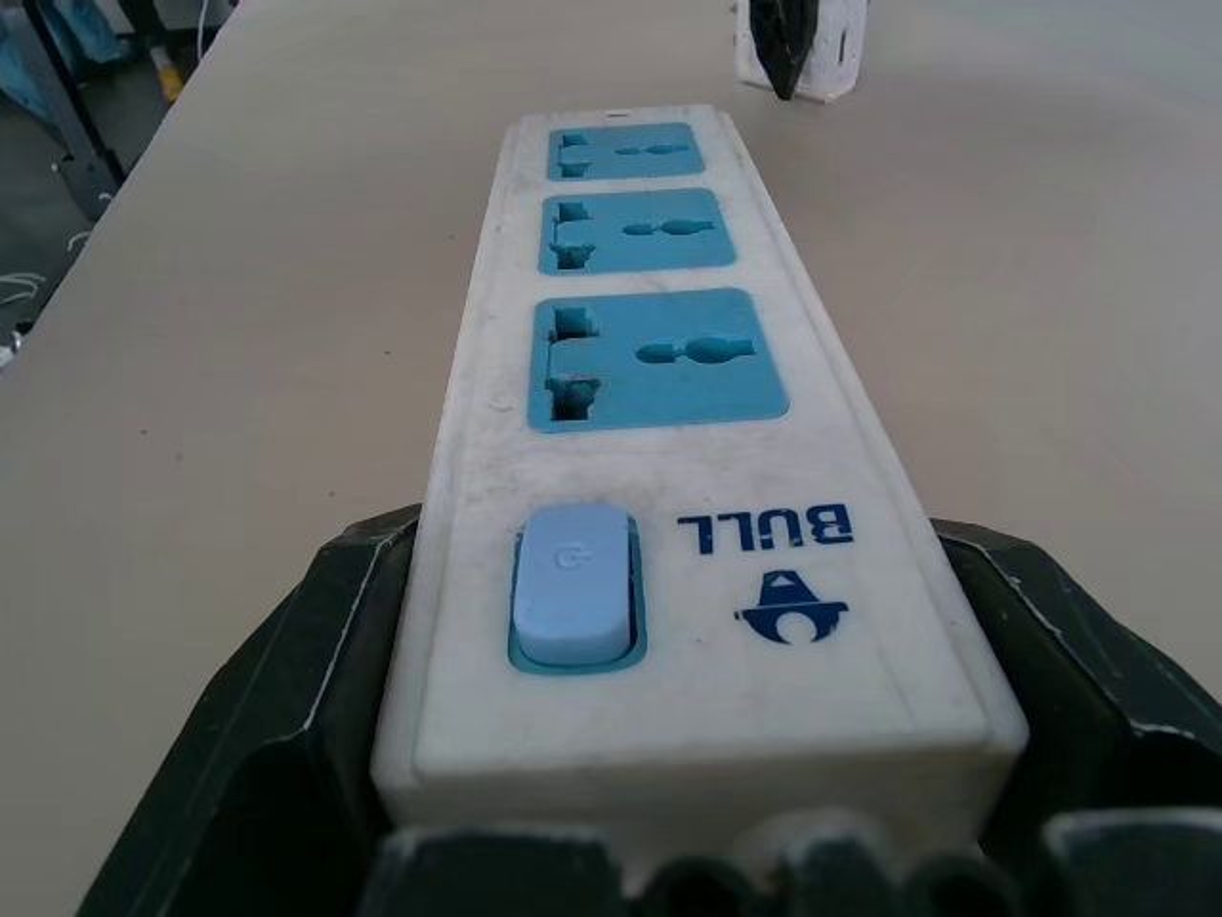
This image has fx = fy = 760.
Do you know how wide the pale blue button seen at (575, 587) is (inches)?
0.4 inches
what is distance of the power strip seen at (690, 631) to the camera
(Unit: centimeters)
6.9 centimeters
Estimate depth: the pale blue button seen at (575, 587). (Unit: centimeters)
6.8 centimeters
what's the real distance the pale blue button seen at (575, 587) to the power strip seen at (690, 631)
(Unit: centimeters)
1.1 centimeters
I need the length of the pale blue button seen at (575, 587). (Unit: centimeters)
1.6 centimeters
